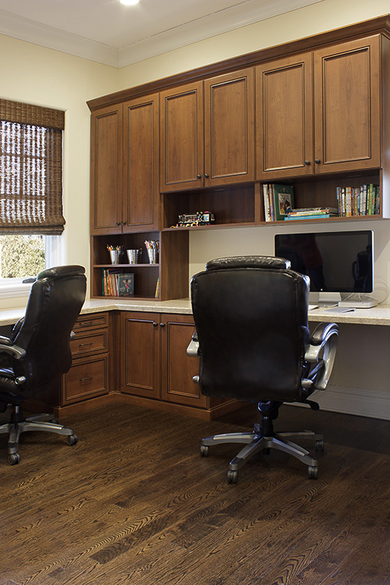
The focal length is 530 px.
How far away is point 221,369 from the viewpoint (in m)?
2.65

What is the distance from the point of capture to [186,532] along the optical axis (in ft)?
7.04

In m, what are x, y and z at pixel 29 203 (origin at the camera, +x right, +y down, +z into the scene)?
(-1.34, -0.72, 4.30)

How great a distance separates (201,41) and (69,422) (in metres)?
3.17

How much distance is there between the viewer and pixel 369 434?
130 inches

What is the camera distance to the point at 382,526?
2.17 meters

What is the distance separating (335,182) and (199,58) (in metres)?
1.68

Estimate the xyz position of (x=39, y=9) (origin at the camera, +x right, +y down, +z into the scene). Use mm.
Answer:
(-1165, -2118, 4000)

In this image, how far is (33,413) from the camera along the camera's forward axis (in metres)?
3.86

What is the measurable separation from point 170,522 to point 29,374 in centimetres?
115

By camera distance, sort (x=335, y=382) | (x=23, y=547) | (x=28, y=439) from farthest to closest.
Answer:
1. (x=335, y=382)
2. (x=28, y=439)
3. (x=23, y=547)

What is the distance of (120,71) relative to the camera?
500cm

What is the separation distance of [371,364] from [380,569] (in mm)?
1927

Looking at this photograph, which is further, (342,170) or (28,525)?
(342,170)

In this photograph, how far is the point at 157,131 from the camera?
4.24m

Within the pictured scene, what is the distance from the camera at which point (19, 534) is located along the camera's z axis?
2129mm

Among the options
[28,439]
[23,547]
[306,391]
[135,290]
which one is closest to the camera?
[23,547]

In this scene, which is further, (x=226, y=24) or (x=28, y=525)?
(x=226, y=24)

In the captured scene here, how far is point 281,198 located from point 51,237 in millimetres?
2040

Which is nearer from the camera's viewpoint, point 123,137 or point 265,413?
point 265,413

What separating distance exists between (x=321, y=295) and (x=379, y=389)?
747 mm

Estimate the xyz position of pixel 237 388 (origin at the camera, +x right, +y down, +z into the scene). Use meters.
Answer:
(0.21, 0.47, 2.63)

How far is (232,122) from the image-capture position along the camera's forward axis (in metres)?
3.79
